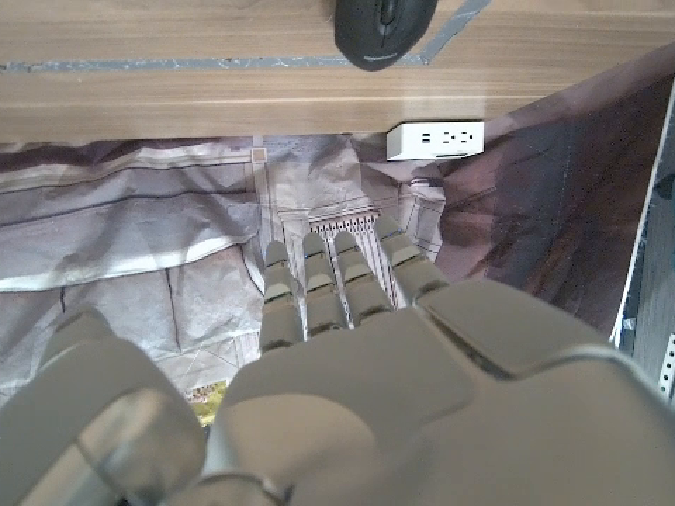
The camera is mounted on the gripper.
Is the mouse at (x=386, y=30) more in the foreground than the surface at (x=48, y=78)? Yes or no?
Yes
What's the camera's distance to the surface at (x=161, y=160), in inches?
20.9
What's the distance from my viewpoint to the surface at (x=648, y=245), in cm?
143.6
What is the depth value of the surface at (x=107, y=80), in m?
0.282
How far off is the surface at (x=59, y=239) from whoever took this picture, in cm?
48.6
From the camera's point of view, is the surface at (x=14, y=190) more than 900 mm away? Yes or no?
No
